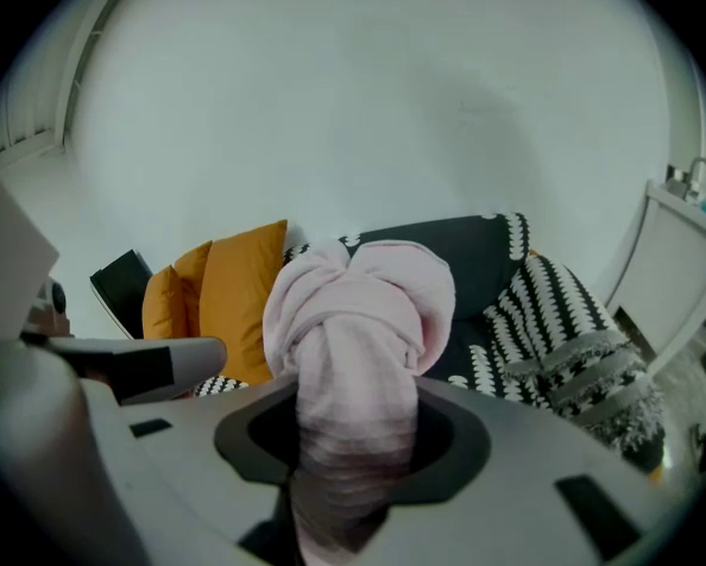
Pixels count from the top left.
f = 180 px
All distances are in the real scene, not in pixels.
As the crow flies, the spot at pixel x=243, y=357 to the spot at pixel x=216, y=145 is 27.0 in.
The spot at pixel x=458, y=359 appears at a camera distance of 15.9 in.
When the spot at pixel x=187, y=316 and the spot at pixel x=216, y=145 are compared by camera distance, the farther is the spot at pixel x=187, y=316.
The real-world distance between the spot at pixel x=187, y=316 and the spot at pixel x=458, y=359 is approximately 37.7 in.
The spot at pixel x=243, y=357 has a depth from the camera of 17.1 in.
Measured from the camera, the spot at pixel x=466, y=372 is 14.4 in away.
